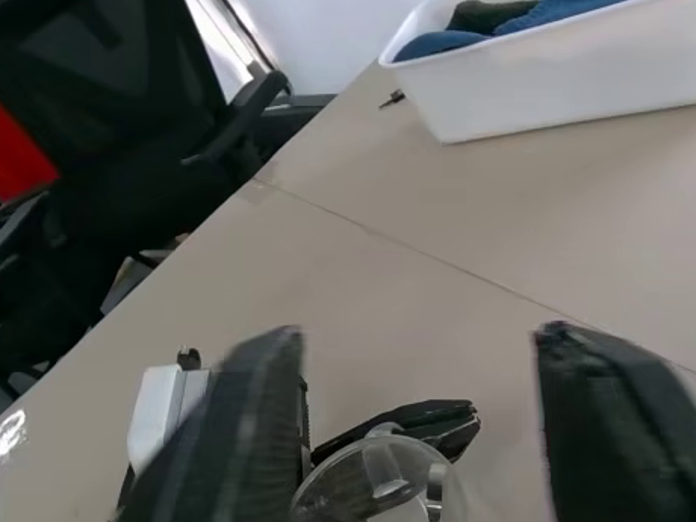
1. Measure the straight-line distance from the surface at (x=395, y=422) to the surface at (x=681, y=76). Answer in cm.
28.2
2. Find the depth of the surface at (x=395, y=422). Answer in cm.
23.1
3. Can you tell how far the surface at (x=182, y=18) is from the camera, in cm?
104.0
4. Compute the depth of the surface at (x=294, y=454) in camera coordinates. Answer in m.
0.080
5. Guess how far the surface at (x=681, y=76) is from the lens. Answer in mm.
358
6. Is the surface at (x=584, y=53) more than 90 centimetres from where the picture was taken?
nope
